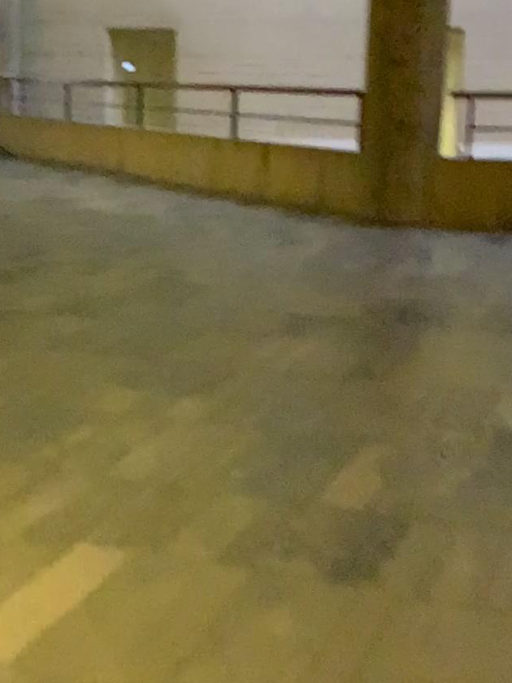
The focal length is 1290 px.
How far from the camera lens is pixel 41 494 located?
319 cm

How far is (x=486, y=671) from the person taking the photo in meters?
2.37

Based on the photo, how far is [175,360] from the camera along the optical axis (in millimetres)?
4599

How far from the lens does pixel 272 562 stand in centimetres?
283

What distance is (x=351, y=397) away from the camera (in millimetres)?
4172

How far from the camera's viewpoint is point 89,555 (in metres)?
2.81

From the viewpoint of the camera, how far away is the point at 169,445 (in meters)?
3.62
